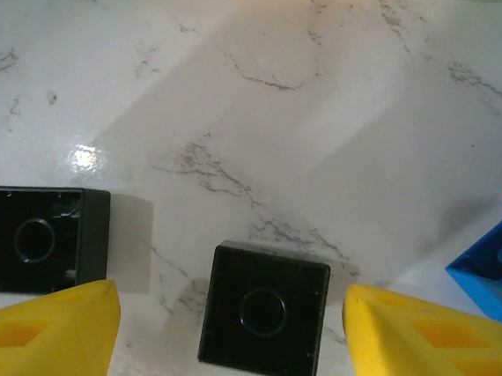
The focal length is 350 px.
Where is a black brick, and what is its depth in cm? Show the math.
Pixel: (265, 310)
Edges: (207, 301), (323, 320)
Size in pixels = √((323 - 207)² + (320 - 301)²) = 118 px
Physical size ≈ 3.1 cm
Distance = focal length × physical size / size in pixels = 350 × 3.1 / 118 = 9.2 cm
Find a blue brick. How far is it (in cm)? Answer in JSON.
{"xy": [490, 275], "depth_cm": 9.8}
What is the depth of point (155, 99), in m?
0.127
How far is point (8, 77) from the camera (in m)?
0.134
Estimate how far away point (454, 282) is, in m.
0.111
